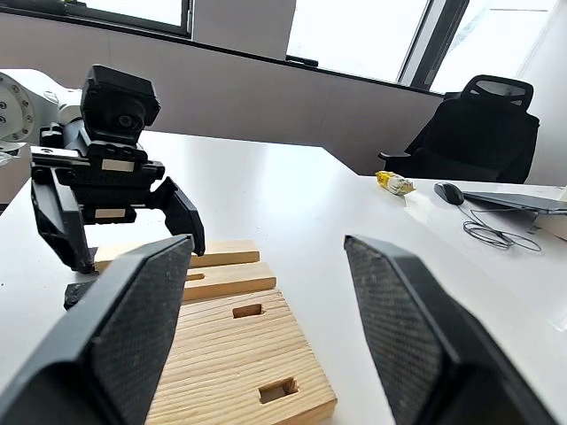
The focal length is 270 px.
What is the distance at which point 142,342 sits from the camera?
68 mm

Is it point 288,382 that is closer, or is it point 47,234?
point 47,234

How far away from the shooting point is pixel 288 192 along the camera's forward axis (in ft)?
1.982

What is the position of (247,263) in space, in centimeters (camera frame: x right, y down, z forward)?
(-4.4, 5.0, 37.5)

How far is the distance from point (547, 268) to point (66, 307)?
2.577ft

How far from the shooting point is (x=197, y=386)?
0.221 meters

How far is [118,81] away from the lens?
0.215m

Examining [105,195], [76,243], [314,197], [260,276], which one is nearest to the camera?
[76,243]

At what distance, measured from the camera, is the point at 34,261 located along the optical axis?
322 millimetres

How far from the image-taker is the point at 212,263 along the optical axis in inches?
14.06

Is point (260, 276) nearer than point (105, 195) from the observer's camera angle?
No

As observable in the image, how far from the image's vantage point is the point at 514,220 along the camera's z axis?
702 mm

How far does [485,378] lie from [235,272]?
0.308 meters

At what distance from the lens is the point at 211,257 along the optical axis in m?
0.357

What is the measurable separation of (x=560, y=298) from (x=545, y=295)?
0.027 metres

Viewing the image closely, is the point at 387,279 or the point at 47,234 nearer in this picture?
the point at 387,279

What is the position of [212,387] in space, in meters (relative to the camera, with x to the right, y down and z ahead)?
(-0.055, 0.131, 0.222)

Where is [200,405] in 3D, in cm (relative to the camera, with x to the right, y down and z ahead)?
(-6.1, 13.8, 21.0)

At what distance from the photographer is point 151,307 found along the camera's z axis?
7.3cm

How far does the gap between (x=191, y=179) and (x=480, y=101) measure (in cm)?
135.8

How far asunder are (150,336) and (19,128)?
281 mm

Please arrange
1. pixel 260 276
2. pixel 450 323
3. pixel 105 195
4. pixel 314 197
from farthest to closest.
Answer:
pixel 314 197 > pixel 260 276 > pixel 105 195 > pixel 450 323

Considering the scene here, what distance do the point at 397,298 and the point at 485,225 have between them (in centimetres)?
74.0
